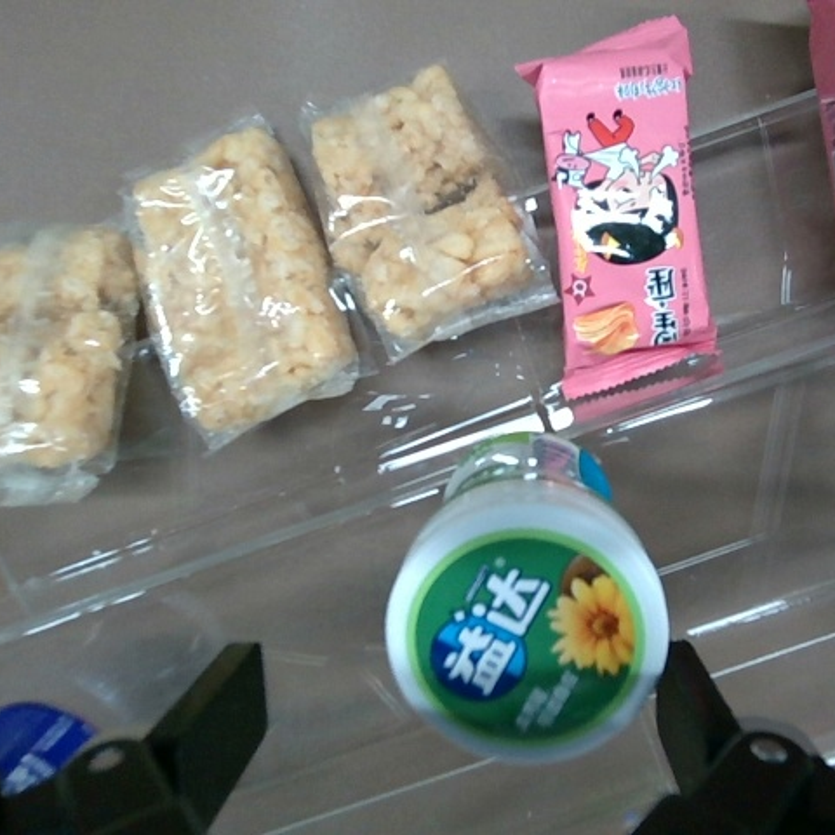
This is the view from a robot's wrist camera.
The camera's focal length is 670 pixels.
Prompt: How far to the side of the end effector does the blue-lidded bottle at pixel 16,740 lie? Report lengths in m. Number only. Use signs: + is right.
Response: -0.137

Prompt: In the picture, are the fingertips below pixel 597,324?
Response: yes

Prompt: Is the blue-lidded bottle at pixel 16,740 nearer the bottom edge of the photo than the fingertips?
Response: yes

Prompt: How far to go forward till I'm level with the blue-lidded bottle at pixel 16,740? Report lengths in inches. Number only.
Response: 1.4

